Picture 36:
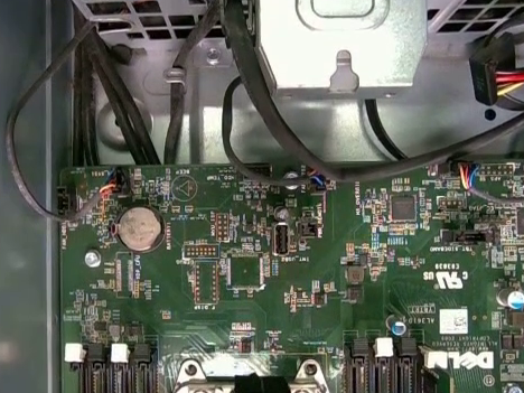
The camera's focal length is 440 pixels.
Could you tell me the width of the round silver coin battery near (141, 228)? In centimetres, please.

2.2

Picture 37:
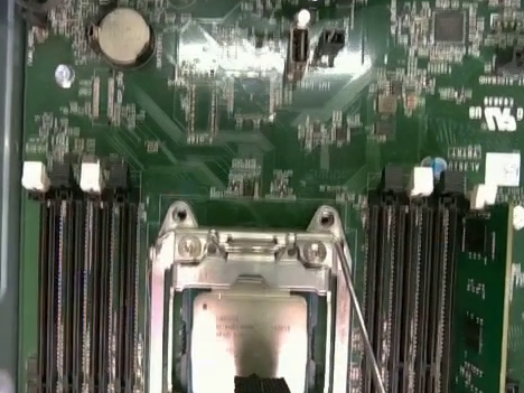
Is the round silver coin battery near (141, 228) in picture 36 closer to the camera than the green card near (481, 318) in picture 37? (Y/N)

N

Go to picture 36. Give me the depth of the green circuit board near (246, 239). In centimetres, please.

20.9

